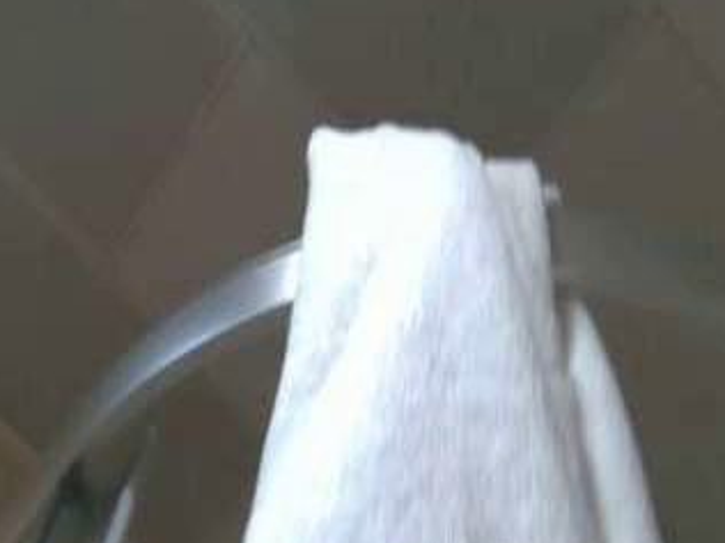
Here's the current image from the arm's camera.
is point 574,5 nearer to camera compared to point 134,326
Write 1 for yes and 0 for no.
1

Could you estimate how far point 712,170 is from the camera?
34.2 inches

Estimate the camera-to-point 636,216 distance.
34.9 inches

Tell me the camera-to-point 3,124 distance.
34.5 inches

